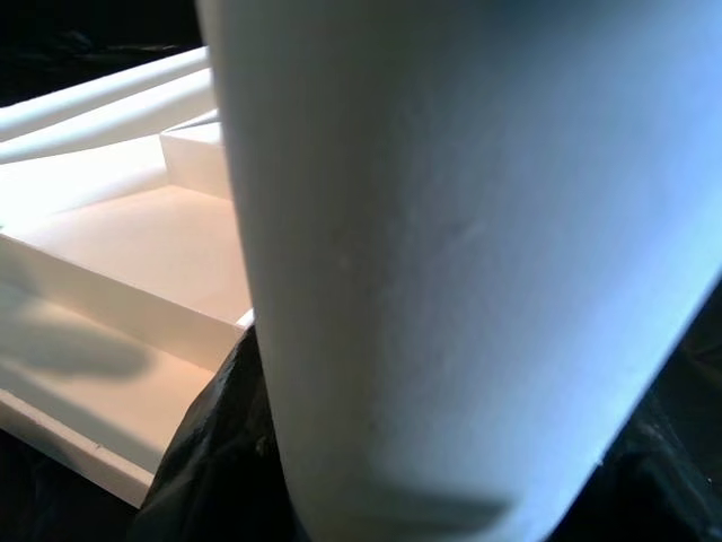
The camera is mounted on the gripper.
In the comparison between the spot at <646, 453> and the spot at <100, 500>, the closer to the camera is the spot at <646, 453>.
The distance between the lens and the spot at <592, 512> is 57 mm.
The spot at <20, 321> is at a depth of 202 mm.
